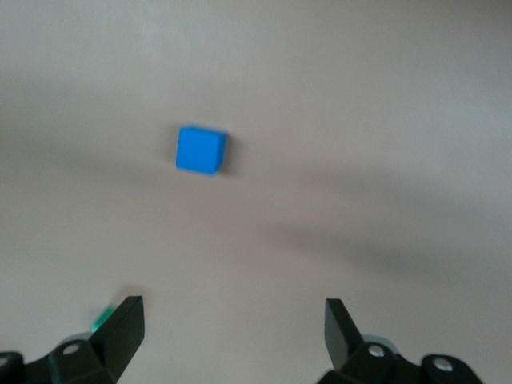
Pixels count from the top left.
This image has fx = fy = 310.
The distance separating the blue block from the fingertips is 23.3 cm.
